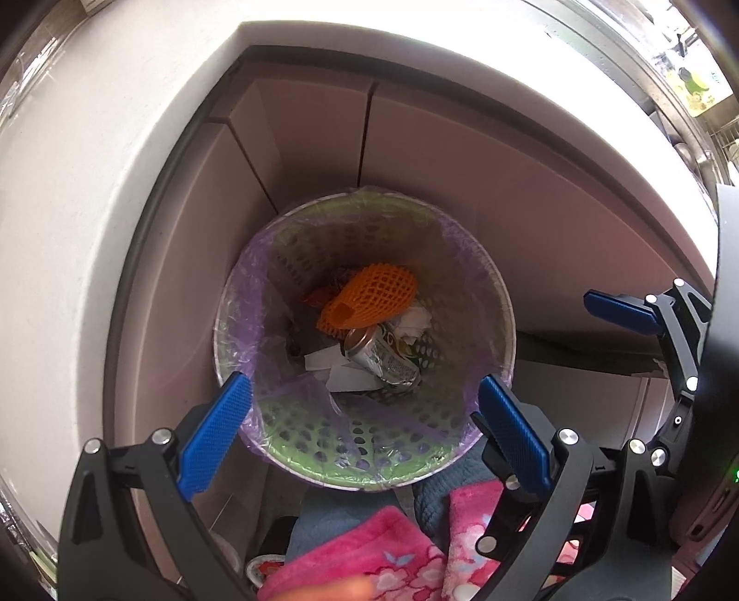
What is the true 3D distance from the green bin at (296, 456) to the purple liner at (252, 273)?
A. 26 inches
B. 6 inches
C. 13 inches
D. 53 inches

B. 6 inches

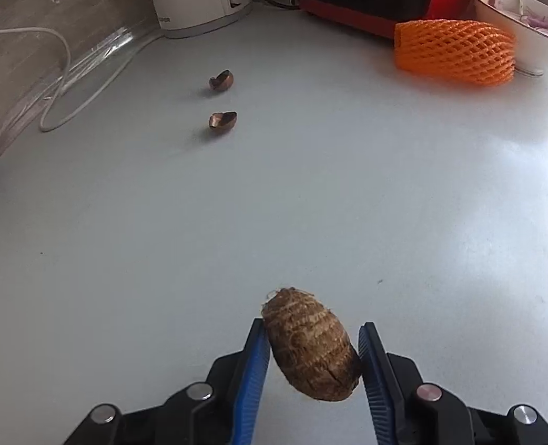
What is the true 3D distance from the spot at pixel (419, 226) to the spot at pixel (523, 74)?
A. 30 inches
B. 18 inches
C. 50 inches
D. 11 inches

D. 11 inches

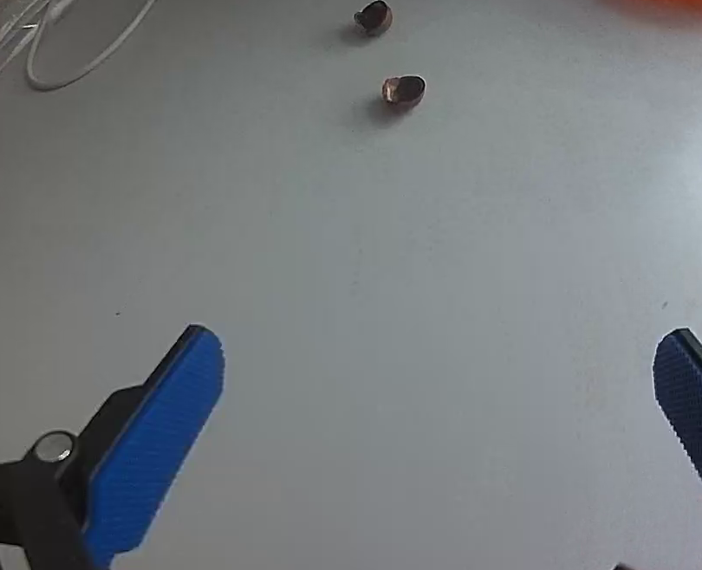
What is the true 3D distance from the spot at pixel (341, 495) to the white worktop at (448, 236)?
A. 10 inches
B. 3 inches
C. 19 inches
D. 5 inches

D. 5 inches

